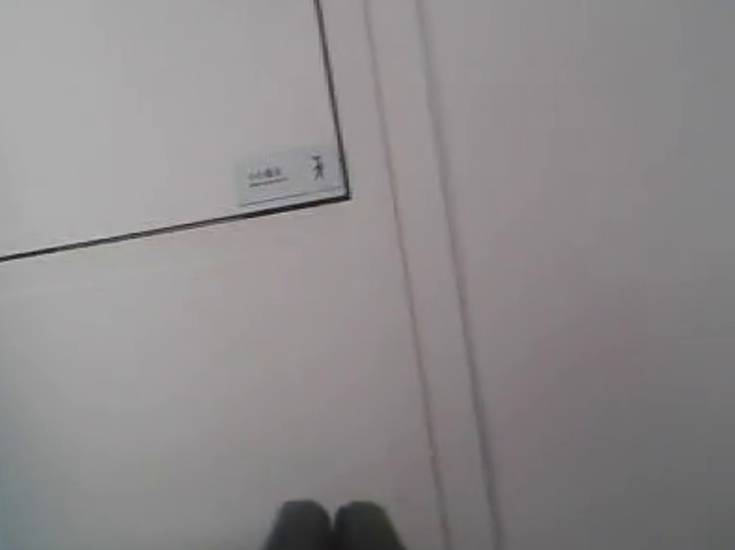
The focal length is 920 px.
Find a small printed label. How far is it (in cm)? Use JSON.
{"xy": [305, 172], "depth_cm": 109.0}
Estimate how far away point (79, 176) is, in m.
1.174
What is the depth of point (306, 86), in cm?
107.0
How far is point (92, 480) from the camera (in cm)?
125.2
